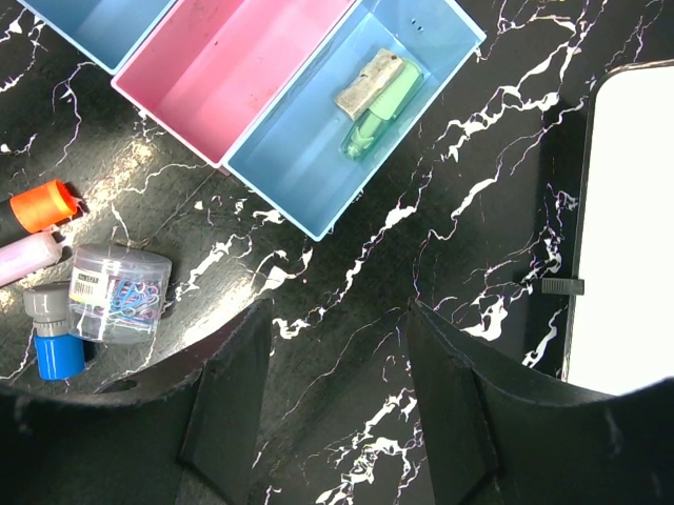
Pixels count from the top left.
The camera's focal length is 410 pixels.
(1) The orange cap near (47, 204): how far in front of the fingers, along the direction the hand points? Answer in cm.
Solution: 12.7 centimeters.
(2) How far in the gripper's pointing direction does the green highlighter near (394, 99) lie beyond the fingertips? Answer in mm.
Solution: 203 millimeters in the pointing direction.
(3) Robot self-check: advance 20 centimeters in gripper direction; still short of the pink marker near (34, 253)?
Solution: No.
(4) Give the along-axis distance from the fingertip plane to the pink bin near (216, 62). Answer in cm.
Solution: Roughly 22.0 centimeters ahead of the tips.
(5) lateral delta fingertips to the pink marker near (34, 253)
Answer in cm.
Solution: Around 21.1 centimeters to the left.
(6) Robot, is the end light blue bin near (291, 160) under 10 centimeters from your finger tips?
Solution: No.
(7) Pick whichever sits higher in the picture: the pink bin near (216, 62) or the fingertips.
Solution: The pink bin near (216, 62) is higher in the picture.
